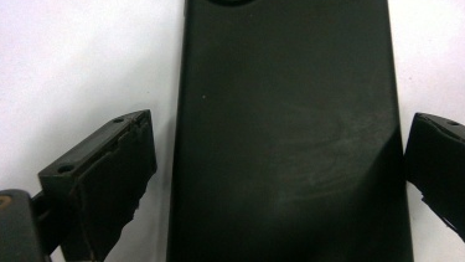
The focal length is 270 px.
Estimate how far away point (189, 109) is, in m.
0.085
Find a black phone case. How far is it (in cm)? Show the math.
Position in the image: (289, 178)
Opposite edges: (179, 112), (397, 112)
Size in the image = 397 - 179 = 218 px
Actual size ≈ 7.2 cm
Distance = focal length · actual size / size in the image = 270 · 7.2 / 218 = 8.9 cm
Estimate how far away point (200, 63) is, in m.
0.093
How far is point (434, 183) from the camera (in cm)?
7.5
